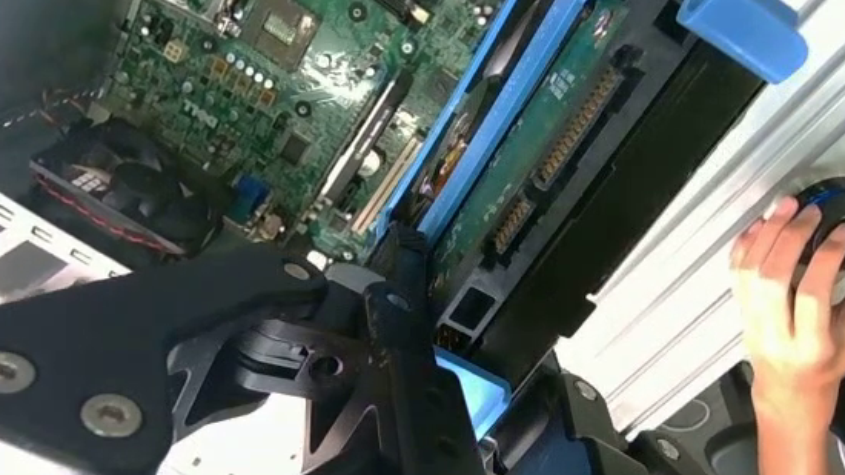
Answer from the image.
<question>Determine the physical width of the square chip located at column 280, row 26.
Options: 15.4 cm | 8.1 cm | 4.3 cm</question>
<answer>4.3 cm</answer>
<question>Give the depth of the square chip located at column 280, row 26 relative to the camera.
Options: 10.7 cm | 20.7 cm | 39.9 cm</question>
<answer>39.9 cm</answer>
